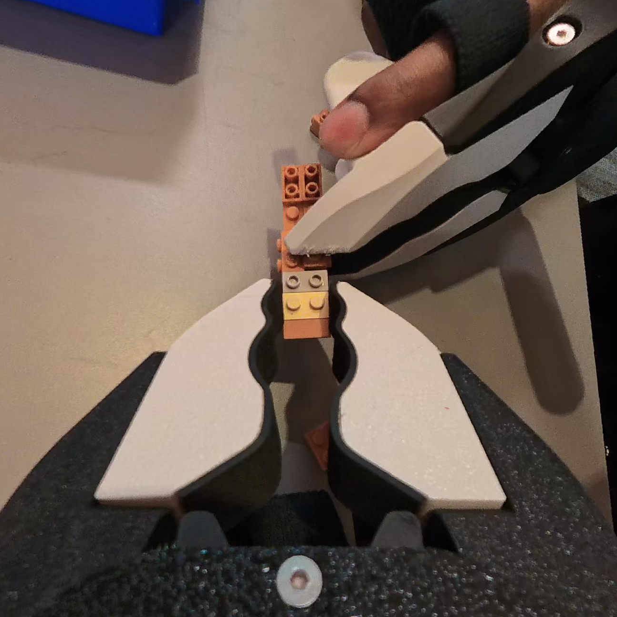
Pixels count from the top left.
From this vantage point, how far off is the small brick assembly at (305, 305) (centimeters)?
The small brick assembly at (305, 305) sits about 13.3 cm away.
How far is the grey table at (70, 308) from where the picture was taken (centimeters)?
I'd estimate 14.8 cm.
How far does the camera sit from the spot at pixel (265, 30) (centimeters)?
Depth: 23.4 cm.
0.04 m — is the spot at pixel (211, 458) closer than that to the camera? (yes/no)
no
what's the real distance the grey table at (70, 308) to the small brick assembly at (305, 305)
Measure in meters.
roughly 0.092 m
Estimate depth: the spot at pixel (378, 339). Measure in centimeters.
9.8 cm, roughly.
